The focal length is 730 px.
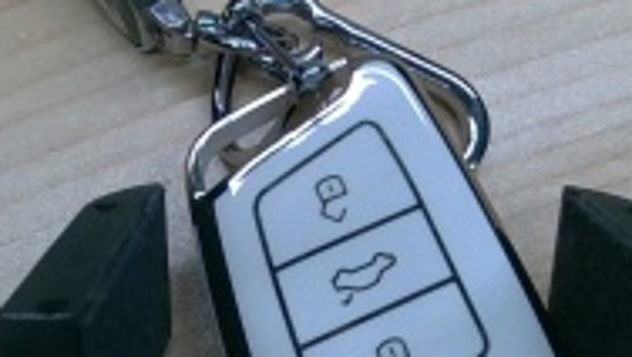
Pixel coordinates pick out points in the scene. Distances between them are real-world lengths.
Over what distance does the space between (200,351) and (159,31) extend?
5.1 centimetres

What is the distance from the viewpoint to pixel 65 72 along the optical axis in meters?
0.122

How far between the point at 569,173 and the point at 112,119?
0.075 m

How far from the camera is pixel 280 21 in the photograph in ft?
0.415

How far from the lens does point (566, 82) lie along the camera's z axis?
0.127 meters

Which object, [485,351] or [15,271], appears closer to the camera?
[485,351]

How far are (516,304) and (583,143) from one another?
0.044m

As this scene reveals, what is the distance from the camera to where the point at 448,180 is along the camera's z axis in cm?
9.6

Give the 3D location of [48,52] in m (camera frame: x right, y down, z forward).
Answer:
(-0.046, -0.021, 0.123)

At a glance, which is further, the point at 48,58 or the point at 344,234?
the point at 48,58

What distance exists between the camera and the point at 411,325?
0.293ft

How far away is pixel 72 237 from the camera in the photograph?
78 millimetres

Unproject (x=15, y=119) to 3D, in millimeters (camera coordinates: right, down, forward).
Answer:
(-49, -10, 118)

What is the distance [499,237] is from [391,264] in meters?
0.014

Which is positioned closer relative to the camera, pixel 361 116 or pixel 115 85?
pixel 361 116

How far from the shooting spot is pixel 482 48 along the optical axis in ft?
0.421

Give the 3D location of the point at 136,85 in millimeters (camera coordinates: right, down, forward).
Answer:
(-30, -15, 122)

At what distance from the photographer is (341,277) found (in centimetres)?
9.2

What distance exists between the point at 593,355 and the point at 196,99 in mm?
72

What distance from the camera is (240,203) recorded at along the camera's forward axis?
0.097 meters

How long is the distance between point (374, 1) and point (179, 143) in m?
0.043
